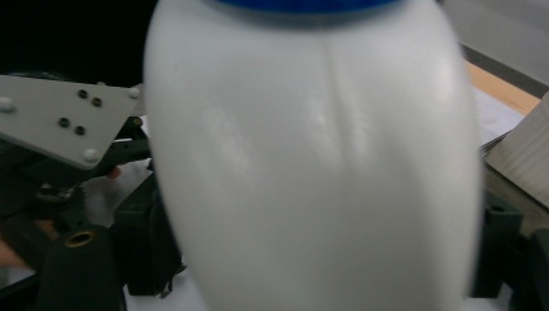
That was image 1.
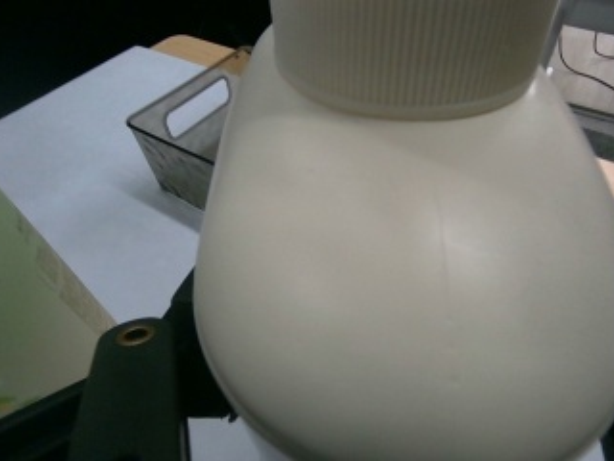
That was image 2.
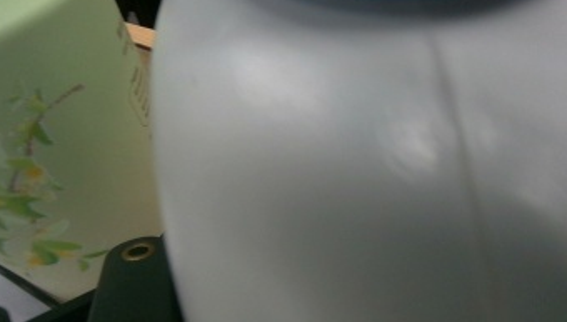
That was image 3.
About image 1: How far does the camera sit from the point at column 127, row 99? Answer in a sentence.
Its depth is about 161 millimeters.

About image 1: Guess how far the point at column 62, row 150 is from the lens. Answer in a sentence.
The depth is 123 millimeters.

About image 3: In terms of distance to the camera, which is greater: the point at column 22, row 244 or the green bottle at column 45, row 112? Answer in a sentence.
The point at column 22, row 244 lies farther out.

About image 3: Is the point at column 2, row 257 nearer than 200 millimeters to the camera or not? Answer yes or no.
yes

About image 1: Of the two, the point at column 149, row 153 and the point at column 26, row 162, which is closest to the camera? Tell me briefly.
the point at column 26, row 162

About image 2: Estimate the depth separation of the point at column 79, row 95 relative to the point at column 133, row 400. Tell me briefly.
470 millimeters, approximately.

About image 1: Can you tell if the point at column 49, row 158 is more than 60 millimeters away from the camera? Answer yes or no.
yes

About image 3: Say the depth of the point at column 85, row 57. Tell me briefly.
About 93 millimeters.

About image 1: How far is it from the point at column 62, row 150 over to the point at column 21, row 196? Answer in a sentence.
That's roughly 49 millimeters.

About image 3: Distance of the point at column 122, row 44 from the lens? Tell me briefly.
106 millimeters, roughly.

